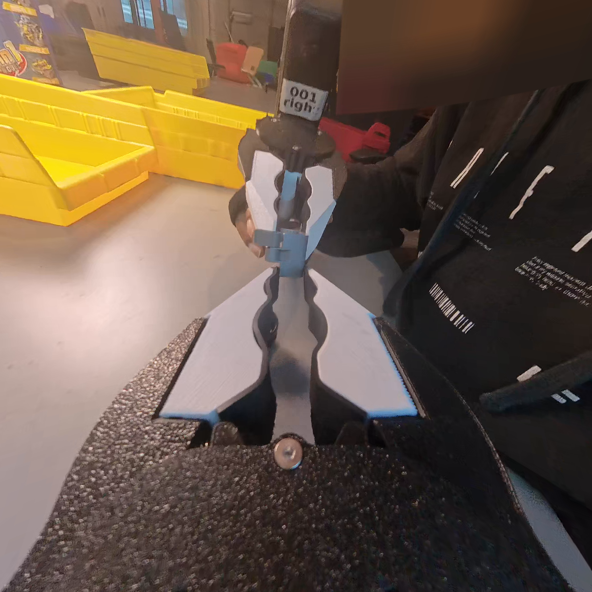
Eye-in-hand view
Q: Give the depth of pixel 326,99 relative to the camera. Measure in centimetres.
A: 22 cm
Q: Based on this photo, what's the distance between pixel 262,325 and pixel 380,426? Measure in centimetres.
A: 5 cm
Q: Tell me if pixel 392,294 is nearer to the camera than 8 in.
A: no
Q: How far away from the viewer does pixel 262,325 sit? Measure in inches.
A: 4 in
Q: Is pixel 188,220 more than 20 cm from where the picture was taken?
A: yes
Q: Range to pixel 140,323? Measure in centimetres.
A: 22 cm
